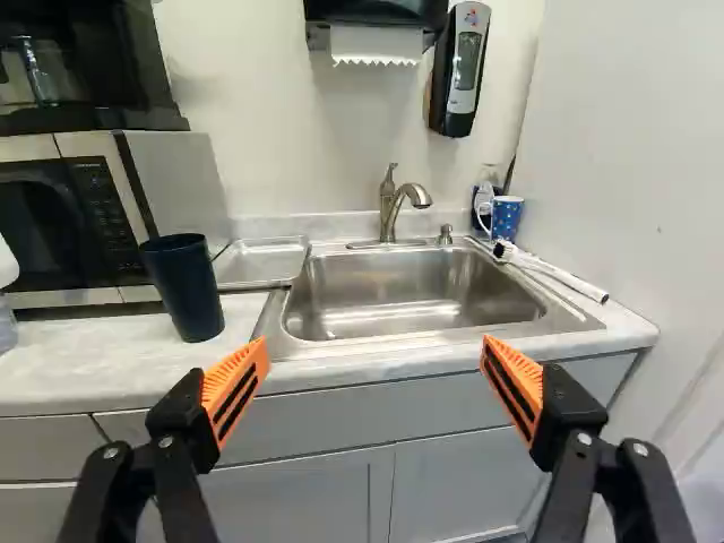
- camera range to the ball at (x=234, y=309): not found
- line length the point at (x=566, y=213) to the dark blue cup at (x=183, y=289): 84.3 cm
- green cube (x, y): green cube not found
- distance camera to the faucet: 77.0 cm
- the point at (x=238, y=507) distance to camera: 52.1 cm
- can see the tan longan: no
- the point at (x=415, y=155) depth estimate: 86.6 cm
